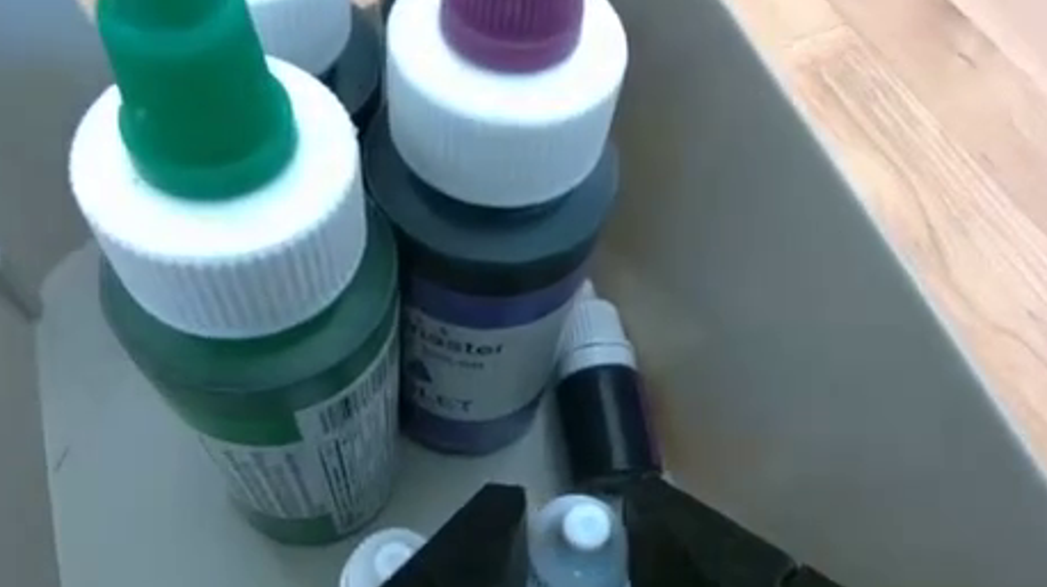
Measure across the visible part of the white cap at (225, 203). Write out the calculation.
True span ≈ 2.6 cm
Endpoints: (91, 229), (359, 179)
Span in the image = √((359 - 91)² + (229 - 179)²) = 273 px
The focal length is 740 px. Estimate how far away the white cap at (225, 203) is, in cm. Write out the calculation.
Depth = focal length × true span / span in the image = 740 × 2.6 / 273 = 7.0 cm
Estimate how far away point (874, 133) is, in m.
0.23
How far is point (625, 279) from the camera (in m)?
0.17
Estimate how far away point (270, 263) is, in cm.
7.2
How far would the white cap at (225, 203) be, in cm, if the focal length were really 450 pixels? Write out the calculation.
Depth = focal length × true span / span in the image = 450 × 2.6 / 273 = 4.3 cm
